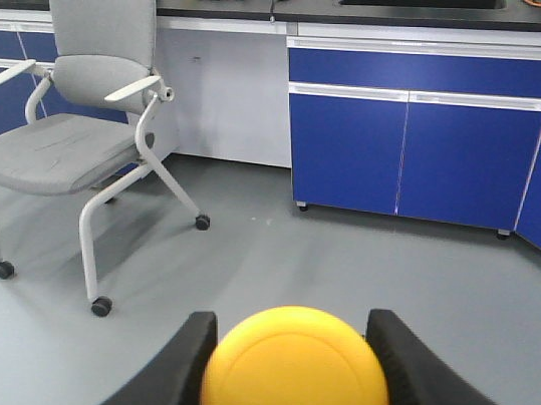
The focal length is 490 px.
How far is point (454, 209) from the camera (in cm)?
175.2
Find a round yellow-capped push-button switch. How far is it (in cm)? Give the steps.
Position in the image: (295, 393)
Opposite edges: (201, 393), (386, 393)
Span in the image = 386 - 201 = 185 px
Real span ~ 3.7 cm
Depth = focal length * real span / span in the image = 490 * 3.7 / 185 = 9.8 cm
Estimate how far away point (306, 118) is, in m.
1.720
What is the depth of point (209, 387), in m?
0.100
